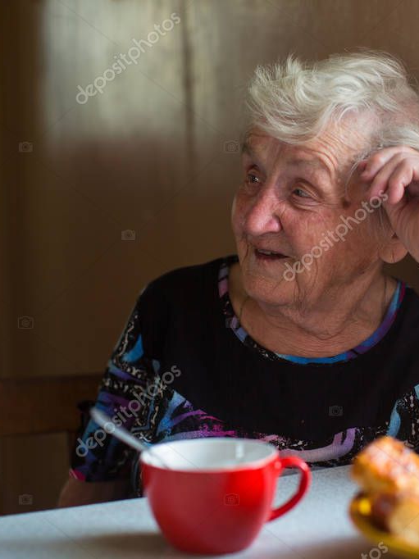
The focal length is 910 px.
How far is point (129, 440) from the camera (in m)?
0.847
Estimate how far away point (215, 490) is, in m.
0.818
